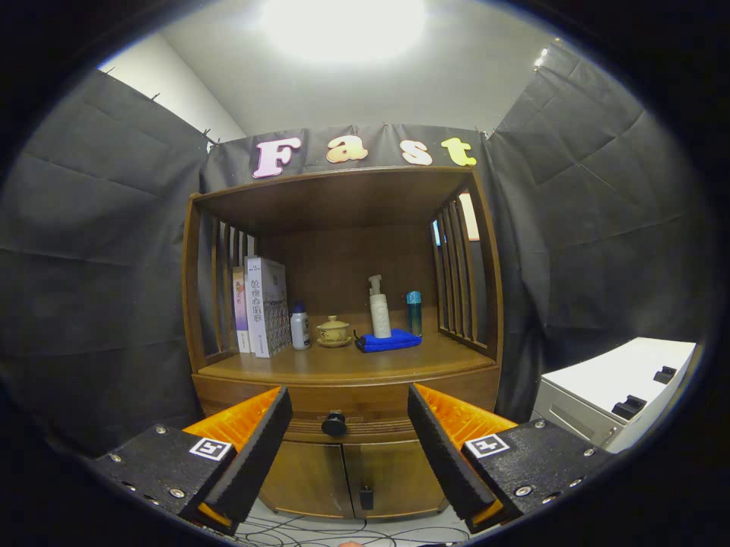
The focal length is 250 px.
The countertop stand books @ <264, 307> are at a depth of 0.495m.
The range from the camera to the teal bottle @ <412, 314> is 0.614m.
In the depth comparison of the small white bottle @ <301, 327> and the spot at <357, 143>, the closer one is the small white bottle @ <301, 327>.
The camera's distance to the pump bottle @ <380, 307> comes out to 0.619m.
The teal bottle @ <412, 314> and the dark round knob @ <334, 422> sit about 0.377m from each other.
